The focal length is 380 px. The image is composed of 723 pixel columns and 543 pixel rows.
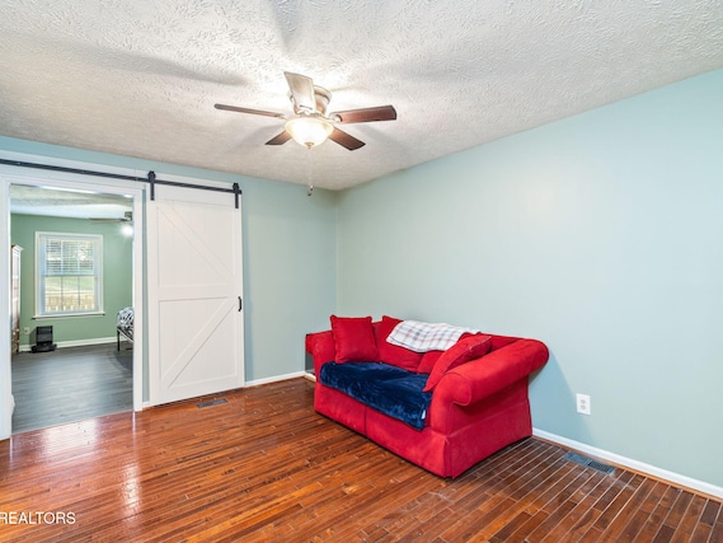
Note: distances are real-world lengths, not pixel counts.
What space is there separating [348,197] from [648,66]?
11.6 feet

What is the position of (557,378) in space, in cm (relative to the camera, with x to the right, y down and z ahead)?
(156, 85, 296)

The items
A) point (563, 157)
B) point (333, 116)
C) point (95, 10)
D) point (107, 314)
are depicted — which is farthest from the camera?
point (107, 314)

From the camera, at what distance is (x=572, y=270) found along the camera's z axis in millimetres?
2876

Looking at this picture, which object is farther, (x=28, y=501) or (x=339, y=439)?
(x=339, y=439)

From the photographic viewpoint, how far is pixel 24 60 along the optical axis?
83.2 inches

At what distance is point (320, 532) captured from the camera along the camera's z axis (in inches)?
78.9

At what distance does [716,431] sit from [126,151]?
16.8 feet

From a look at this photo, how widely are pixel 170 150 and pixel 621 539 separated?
4.40m

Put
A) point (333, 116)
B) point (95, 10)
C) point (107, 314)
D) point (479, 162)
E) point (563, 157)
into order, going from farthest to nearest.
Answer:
1. point (107, 314)
2. point (479, 162)
3. point (563, 157)
4. point (333, 116)
5. point (95, 10)

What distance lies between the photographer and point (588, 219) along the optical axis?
2789 mm

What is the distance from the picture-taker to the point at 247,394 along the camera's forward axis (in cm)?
427

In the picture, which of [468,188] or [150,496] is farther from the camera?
[468,188]

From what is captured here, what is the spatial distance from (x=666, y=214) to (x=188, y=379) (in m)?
4.51

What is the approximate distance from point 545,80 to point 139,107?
2753 millimetres

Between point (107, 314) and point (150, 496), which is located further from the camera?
point (107, 314)

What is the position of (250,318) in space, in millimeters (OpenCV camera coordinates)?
(-1345, 574, 4617)

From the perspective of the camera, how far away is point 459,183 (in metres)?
3.68

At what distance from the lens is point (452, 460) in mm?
2459

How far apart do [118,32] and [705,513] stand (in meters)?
4.04

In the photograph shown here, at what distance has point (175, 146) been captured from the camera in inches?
139

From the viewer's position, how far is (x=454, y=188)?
3.73 m

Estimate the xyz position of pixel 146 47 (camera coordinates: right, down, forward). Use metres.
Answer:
(-1.12, -1.17, 1.99)
